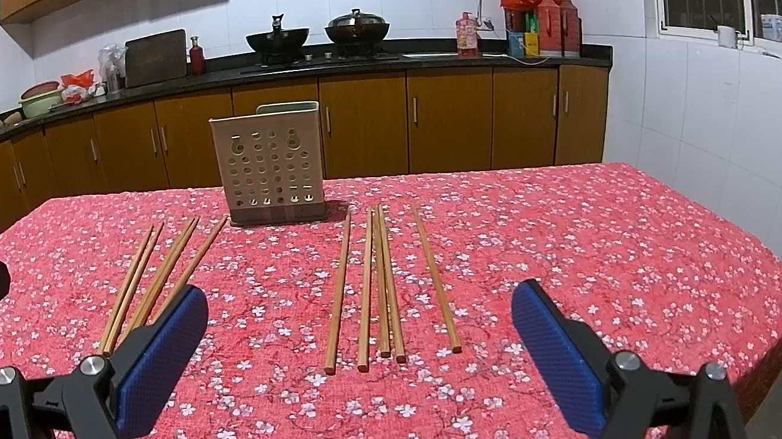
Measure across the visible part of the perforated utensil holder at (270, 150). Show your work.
Real span: about 13.1 cm
Opposite edges: (219, 168), (321, 159)
Apparent span = sqrt((321 - 219)^2 + (168 - 159)^2) = 102 px
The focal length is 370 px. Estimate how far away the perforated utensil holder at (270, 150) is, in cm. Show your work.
Depth = focal length * real span / apparent span = 370 * 13.1 / 102 = 47.5 cm
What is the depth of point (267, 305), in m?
0.31
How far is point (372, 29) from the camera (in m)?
1.67
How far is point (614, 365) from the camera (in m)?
0.06
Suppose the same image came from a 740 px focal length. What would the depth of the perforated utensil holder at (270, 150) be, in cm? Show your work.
Depth = focal length * real span / apparent span = 740 * 13.1 / 102 = 95.0 cm
